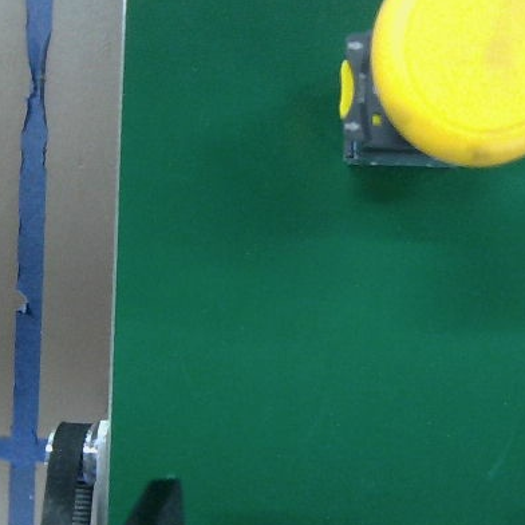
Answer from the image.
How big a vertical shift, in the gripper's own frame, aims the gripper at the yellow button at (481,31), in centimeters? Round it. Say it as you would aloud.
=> up eleven centimetres
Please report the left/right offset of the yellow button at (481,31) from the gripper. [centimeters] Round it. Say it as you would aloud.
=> right two centimetres
